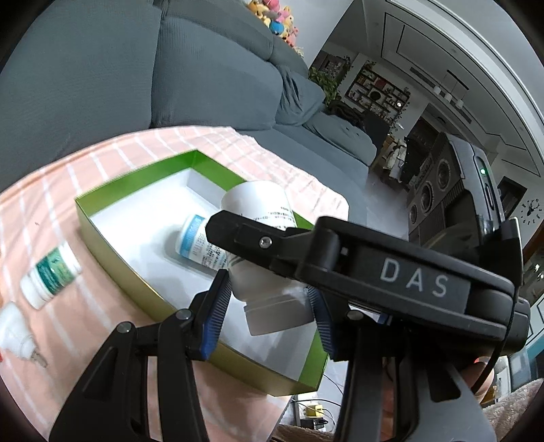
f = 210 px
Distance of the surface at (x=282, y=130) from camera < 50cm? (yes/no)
no

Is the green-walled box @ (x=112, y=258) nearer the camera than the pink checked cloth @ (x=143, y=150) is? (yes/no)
yes

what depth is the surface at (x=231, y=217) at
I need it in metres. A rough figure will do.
About 0.10m from the camera.

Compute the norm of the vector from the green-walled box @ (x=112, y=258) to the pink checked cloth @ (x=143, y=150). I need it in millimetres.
It's about 315mm.

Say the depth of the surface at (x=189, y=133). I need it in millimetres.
Maybe 485mm.

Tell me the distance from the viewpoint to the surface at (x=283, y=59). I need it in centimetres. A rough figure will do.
Roughly 96cm from the viewpoint.

